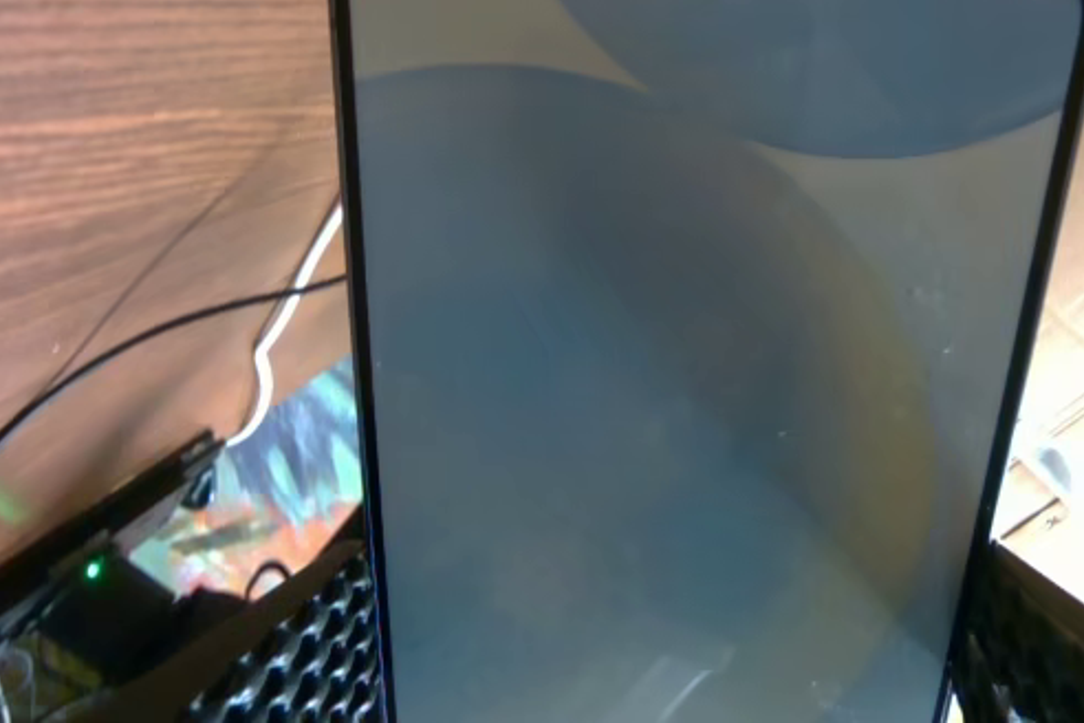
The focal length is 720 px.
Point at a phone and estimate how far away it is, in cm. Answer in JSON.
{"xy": [708, 135], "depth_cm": 7.0}
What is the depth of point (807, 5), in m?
0.066
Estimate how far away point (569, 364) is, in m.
0.078
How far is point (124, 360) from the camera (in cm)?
40.7
